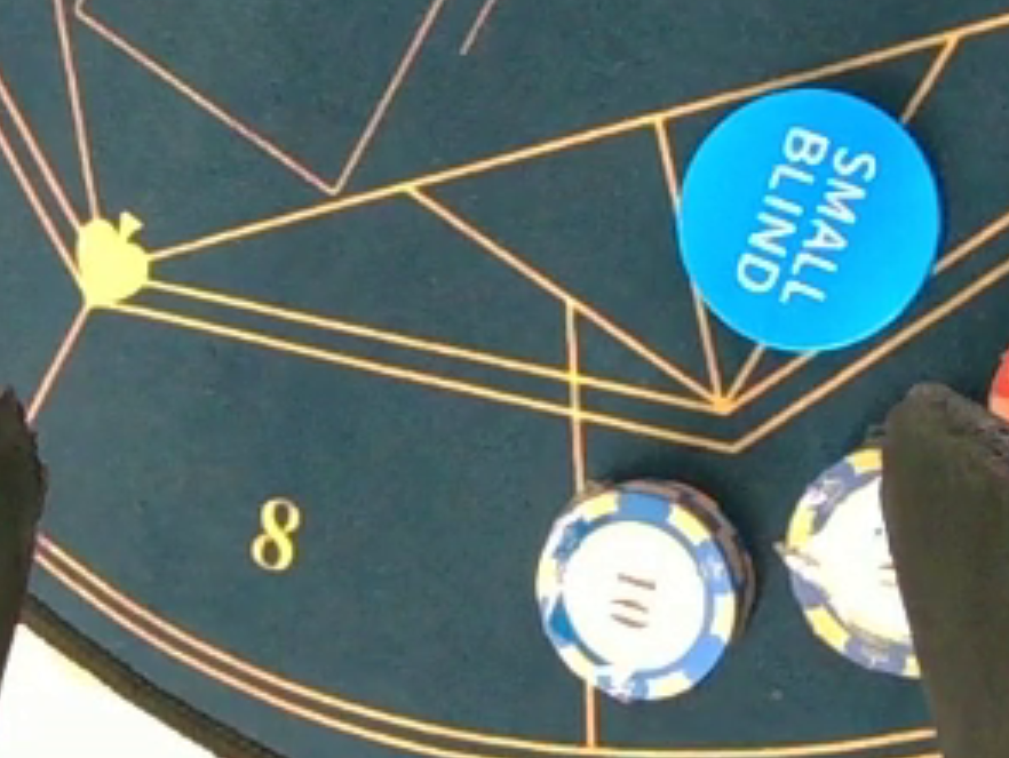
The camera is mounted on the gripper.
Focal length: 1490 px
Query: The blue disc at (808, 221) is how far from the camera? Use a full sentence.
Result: From the lens, the blue disc at (808, 221) is about 0.283 metres away.
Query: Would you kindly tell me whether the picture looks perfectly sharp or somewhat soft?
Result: The picture looks somewhat soft, with fine details a little blurred.
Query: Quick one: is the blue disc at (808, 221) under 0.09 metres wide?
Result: Yes.
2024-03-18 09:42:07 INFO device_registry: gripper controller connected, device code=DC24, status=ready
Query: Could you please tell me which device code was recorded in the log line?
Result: The device code is DC24.
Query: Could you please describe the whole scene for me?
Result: This is a view of a dark teal card table decorated with gold and copper-coloured lines, a yellow spade symbol and a printed number. A bright blue round marker with white lettering lies on it, near patterned poker chips in blue, white and yellow. Dark gripper fingers show at the left and right edges, and a bit of something red is just visible at the right.
